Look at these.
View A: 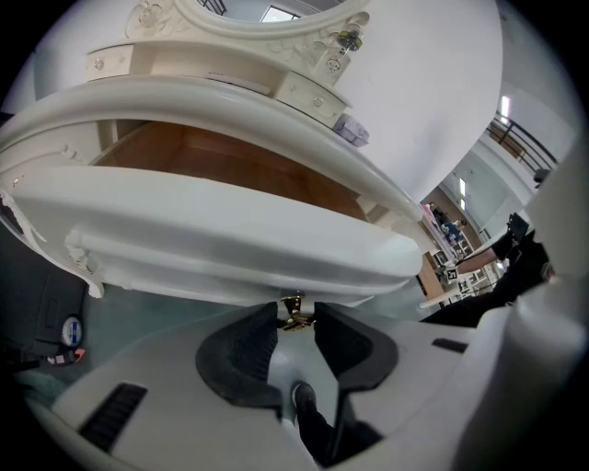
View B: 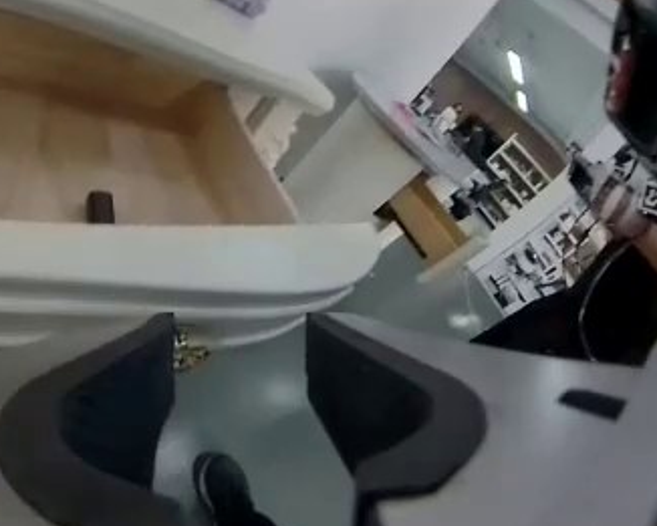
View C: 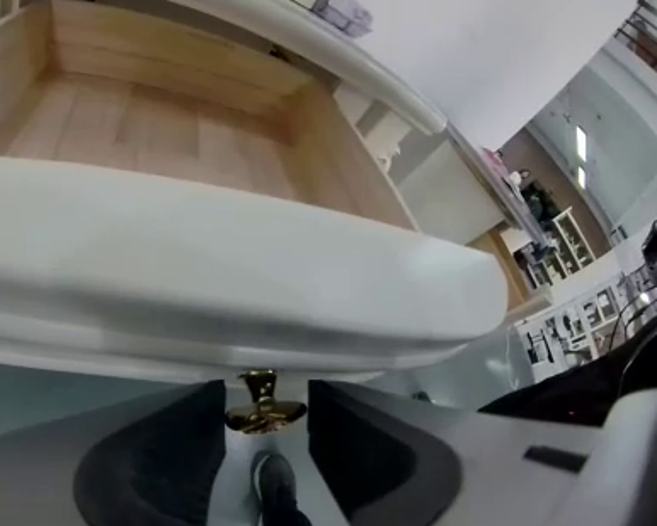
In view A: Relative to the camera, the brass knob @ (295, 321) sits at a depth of 4 inches.
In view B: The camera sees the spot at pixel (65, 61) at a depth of 7 inches.
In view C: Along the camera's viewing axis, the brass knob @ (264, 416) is 3 inches out.
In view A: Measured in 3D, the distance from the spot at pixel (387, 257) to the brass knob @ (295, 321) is 3 inches.
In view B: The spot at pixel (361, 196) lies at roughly 38 inches from the camera.
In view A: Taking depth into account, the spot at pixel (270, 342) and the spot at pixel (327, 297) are 2 inches apart.
